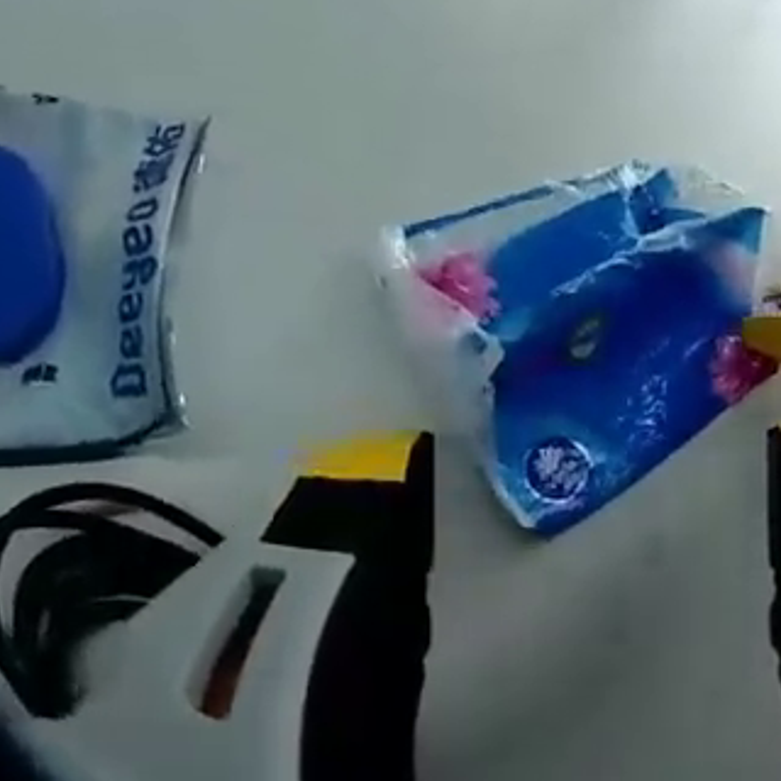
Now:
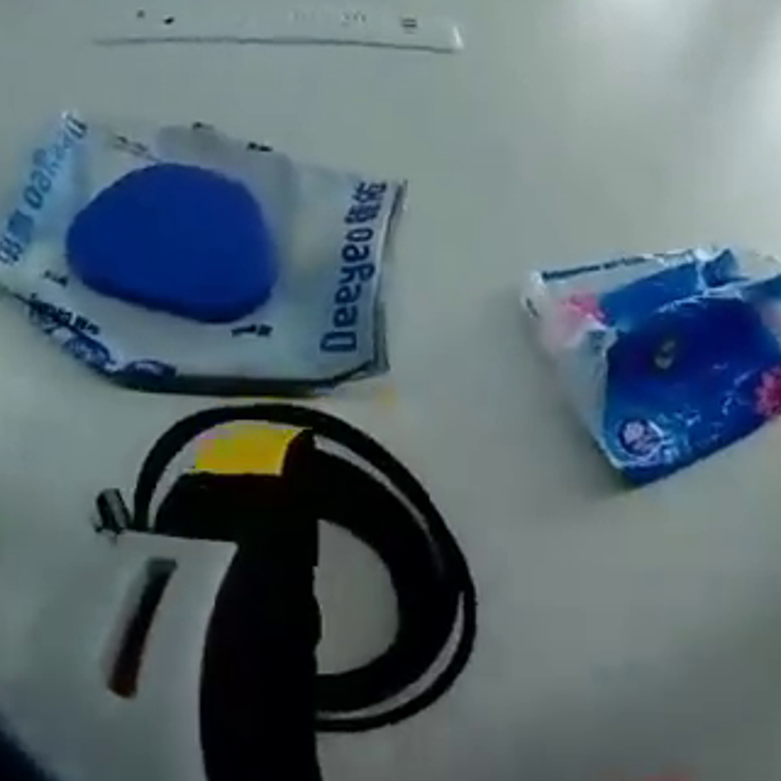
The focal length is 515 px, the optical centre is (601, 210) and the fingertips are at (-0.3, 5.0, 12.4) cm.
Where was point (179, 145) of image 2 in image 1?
out of view
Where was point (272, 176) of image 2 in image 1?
[57, 138]
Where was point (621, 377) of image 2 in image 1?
[520, 390]
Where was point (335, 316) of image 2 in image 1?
[122, 341]
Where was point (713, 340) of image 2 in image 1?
[651, 307]
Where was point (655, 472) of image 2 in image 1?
[582, 511]
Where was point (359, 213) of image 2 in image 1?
[148, 176]
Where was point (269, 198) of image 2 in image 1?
[53, 171]
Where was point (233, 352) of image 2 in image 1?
[25, 409]
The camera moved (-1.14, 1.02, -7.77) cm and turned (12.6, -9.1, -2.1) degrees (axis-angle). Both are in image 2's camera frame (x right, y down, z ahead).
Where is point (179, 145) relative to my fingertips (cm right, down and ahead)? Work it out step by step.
Same point in image 1: out of view, so can't triangulate
Estimated depth ≈ 19.0 cm
Right of the camera ≈ -21.0 cm
Down from the camera ≈ -3.2 cm
Offset = (right, down, depth) - fingertips = (-21.0, -3.2, 19.0) - (-0.3, 5.0, 12.4) = (-20.7, -8.2, 6.6) cm
Between the fingers? no
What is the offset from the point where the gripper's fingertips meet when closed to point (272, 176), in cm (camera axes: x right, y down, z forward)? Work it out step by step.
Same point in image 1: (57, 138)
Lens distortion: too large to triangulate
Estimated depth ≈ 20.6 cm
Right of the camera ≈ -15.5 cm
Down from the camera ≈ -1.6 cm
Offset = (right, down, depth) - fingertips = (-15.5, -1.6, 20.6) - (-0.3, 5.0, 12.4) = (-15.2, -6.6, 8.2) cm
Between the fingers? no
